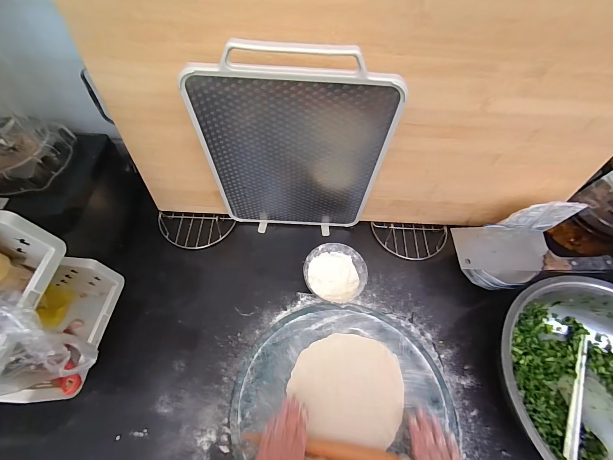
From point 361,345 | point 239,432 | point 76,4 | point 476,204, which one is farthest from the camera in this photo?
point 476,204

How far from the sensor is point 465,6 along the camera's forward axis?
34.4 cm

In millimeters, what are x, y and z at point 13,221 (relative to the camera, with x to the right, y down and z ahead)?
(-338, -10, 317)

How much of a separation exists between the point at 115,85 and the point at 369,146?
398mm

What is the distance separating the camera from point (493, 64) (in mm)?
393

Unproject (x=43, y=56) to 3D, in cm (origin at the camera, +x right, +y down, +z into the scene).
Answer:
(-44.1, -29.1, 46.1)

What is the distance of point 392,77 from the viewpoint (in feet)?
1.059

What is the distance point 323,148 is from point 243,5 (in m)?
0.204

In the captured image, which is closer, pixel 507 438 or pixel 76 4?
pixel 76 4

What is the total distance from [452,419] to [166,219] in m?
0.676

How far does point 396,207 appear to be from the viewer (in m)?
0.603

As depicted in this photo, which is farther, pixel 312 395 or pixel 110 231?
pixel 110 231

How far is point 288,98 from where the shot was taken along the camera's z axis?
352mm

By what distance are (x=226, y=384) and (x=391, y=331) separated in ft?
1.024

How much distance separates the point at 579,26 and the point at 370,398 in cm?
61.5

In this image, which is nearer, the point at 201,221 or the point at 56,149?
the point at 56,149

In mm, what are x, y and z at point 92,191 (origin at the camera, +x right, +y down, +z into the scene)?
(-404, -74, 521)

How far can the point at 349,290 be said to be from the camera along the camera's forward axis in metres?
0.546

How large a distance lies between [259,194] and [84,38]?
0.328 meters

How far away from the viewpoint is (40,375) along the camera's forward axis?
313 mm

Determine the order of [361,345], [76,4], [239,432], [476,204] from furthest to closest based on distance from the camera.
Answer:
1. [476,204]
2. [361,345]
3. [239,432]
4. [76,4]

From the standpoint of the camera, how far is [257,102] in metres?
0.359

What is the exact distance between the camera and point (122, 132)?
48.0cm
